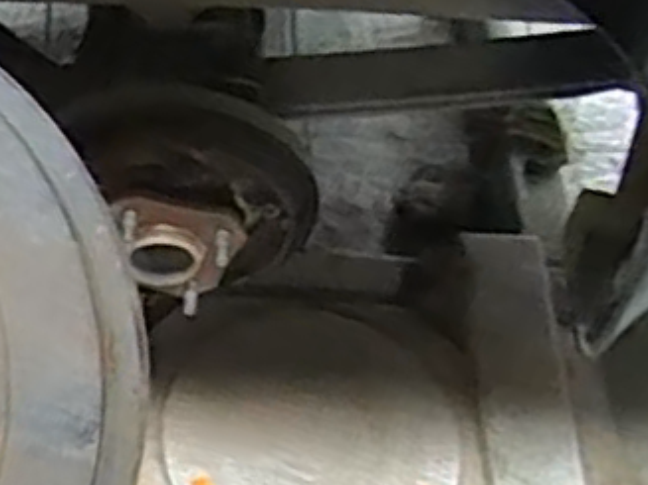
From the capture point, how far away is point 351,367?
54.16 inches

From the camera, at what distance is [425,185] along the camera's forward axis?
176.2 cm

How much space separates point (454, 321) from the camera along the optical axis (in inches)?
57.29

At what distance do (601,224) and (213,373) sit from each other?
0.526 m

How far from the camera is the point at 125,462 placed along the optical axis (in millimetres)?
323

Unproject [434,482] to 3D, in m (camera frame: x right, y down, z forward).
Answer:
(0.119, 0.267, 1.260)

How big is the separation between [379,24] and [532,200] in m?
0.484

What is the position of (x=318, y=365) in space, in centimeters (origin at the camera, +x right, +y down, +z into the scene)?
(-1.0, 15.1, 137.6)

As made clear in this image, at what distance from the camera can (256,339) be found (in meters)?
1.394

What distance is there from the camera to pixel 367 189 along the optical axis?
5.794 feet

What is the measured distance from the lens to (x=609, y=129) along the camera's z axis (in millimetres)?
1864

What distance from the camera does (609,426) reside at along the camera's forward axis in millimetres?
1405

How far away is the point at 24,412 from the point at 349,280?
3.939 feet

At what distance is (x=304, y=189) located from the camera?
3.064 ft

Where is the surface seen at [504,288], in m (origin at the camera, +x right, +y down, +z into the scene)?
(0.220, 0.058, 1.450)

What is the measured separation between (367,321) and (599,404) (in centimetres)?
29.4
